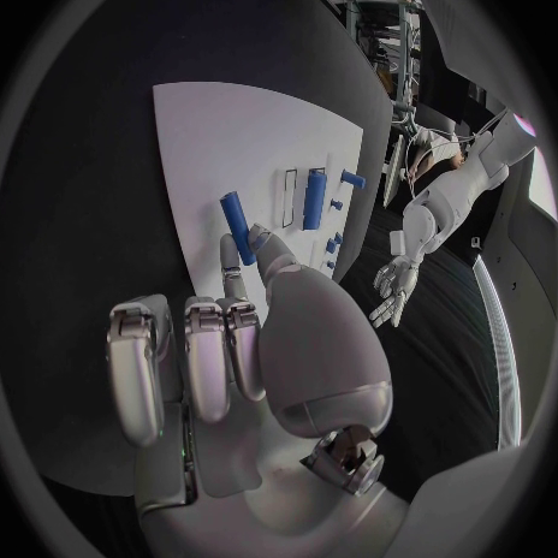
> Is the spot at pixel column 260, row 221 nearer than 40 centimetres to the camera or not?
Yep.
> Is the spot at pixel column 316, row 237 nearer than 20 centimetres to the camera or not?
Nope.
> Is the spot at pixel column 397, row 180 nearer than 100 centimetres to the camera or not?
Nope.
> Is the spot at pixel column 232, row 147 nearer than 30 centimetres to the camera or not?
Yep.
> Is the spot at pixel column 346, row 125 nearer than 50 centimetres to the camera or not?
Yep.
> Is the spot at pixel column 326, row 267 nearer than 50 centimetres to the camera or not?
Yep.
